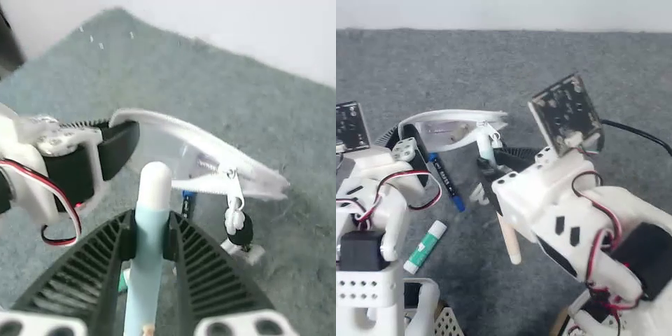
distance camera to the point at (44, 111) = 571 millimetres
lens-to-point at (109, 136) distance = 212 millimetres
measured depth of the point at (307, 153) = 421 millimetres
